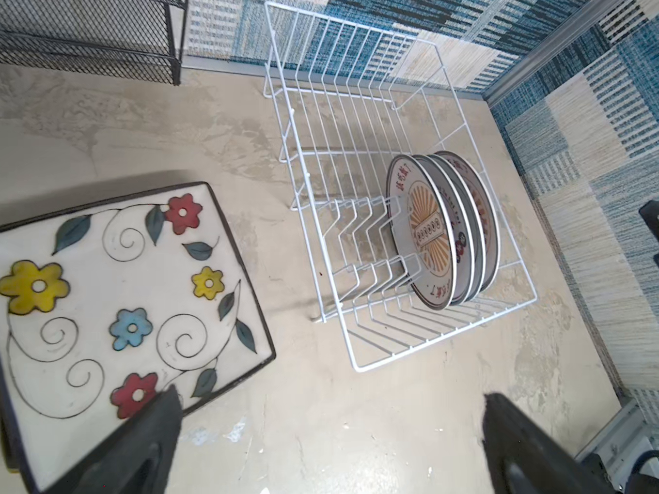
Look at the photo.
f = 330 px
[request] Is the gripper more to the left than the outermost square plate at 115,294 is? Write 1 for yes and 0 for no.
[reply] 0
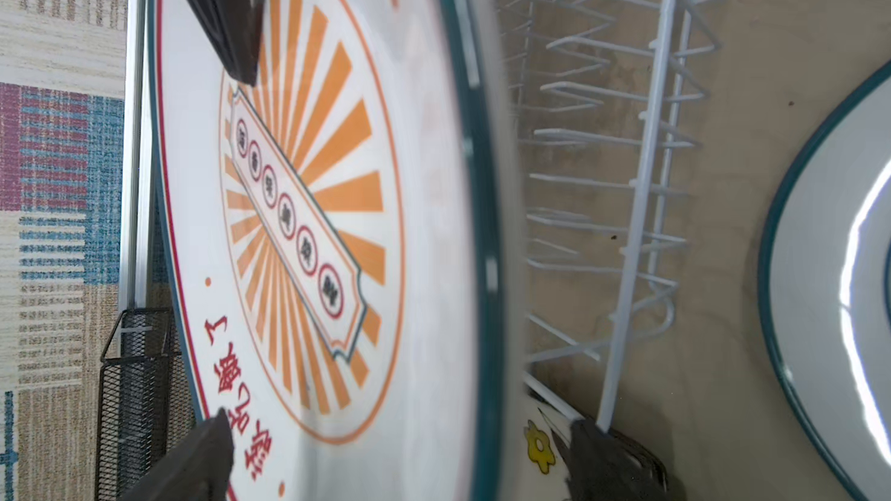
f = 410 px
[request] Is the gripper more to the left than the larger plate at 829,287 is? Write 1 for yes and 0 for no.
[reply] 1
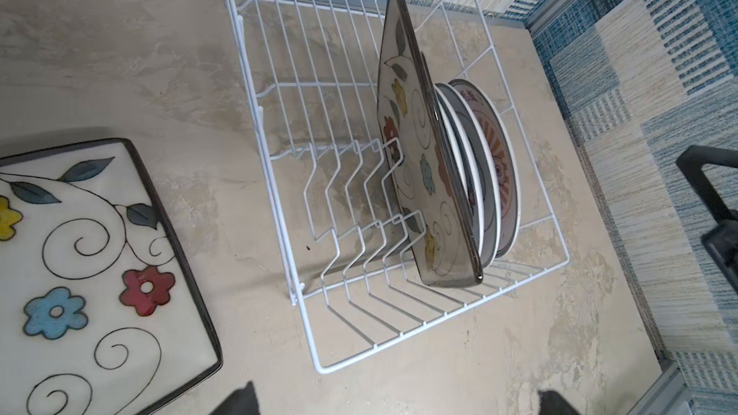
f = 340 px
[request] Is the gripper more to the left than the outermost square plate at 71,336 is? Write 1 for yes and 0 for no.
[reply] 0
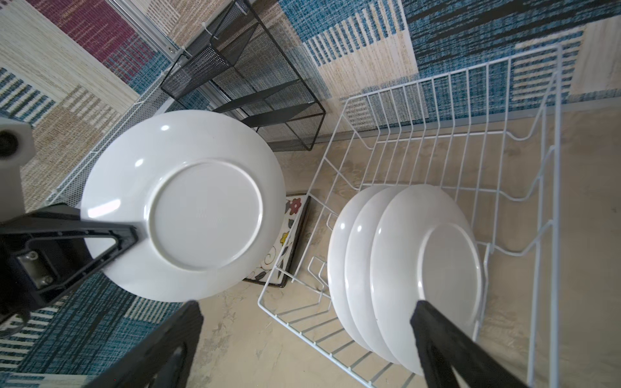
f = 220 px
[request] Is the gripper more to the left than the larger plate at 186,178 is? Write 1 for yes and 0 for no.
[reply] 0
